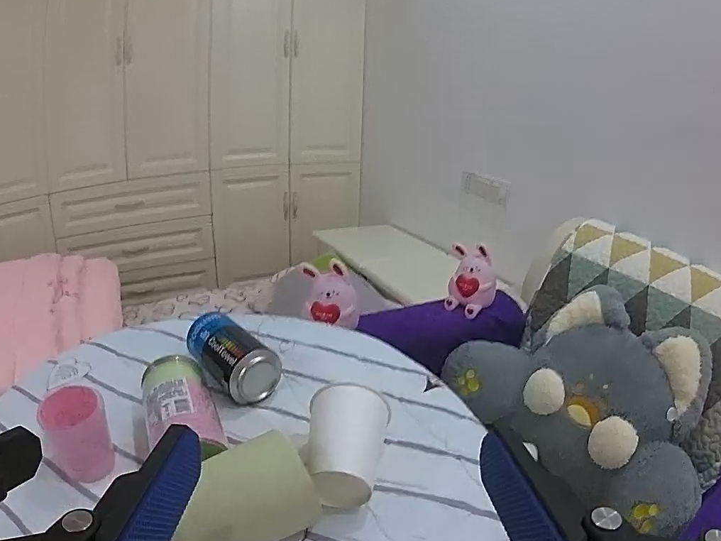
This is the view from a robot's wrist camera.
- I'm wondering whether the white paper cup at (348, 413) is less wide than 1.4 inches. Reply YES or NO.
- NO
